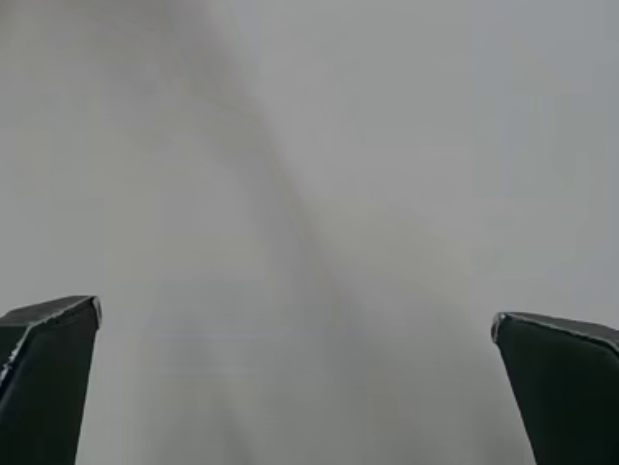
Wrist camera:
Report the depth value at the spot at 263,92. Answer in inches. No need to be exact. 8
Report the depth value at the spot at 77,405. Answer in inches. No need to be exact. 3
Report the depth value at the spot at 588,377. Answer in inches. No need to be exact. 3
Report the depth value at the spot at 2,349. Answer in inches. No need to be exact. 3
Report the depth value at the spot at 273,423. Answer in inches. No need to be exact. 7
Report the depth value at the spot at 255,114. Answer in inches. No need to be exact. 8
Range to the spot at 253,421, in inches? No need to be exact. 7
